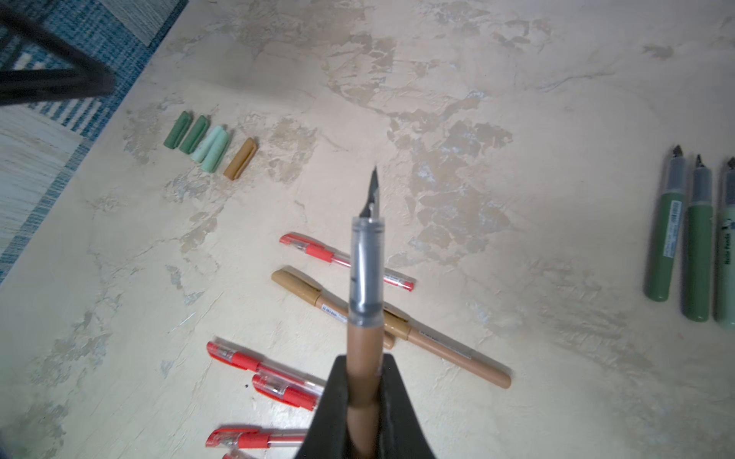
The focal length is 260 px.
- Does the spot at (427, 244) sit beyond the 40 centimetres mark from the camera? (yes/no)
- no
- How far is the spot at (605, 26) located from the spot at (353, 15)? A rough figure will do.
- Just about 30 centimetres.
- distance camera the spot at (353, 15)
A rough figure will do.
- The spot at (353, 15) sits about 37 centimetres away.
- Tell me the distance from the camera to the spot at (275, 230). A rough figure will do.
- About 30 centimetres from the camera.
- depth from camera for the spot at (243, 402)
A rough figure will do.
- 25 centimetres, roughly.
- Who is nearer to the camera, the spot at (353, 85) or the spot at (551, 73)?
- Looks like the spot at (551, 73).
- Please report the distance between the lens and the spot at (605, 26). A rough figure will do.
- Somewhere near 27 centimetres.
